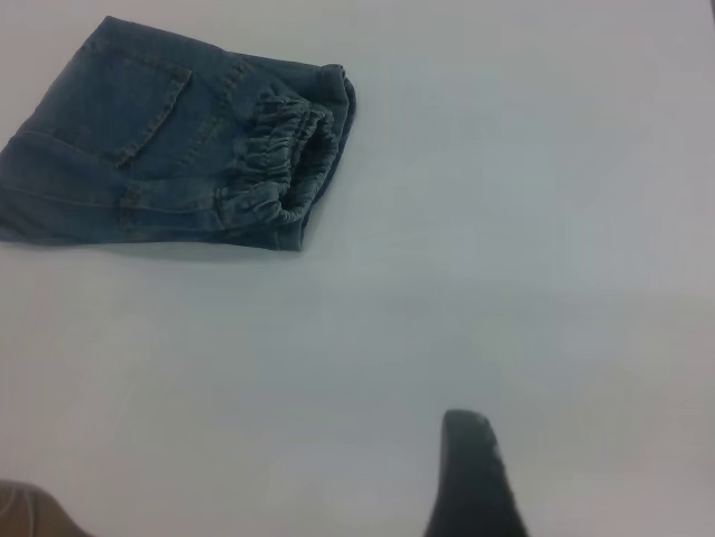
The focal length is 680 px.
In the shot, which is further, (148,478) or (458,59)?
(458,59)

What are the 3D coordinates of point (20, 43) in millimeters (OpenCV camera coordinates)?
(-312, -209, 637)

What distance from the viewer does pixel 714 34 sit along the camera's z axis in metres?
0.565

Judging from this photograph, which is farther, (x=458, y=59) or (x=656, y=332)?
(x=458, y=59)

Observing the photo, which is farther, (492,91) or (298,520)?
(492,91)

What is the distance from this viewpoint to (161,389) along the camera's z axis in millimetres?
455

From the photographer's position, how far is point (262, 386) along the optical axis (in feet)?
1.463

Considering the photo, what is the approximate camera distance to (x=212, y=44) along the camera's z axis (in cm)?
62.8

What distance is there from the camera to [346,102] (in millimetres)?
554

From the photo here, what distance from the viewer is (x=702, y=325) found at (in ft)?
1.414

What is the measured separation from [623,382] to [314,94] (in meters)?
0.321

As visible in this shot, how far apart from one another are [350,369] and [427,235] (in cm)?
11.6

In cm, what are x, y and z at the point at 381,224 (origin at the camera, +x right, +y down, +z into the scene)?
(1.8, -3.2, 50.4)

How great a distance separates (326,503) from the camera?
0.399m

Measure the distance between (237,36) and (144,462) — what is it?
389 millimetres

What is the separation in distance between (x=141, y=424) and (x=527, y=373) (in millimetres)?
249

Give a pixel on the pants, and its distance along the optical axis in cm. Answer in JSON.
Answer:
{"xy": [168, 147], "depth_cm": 55.0}

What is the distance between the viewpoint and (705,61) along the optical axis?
1.805 ft
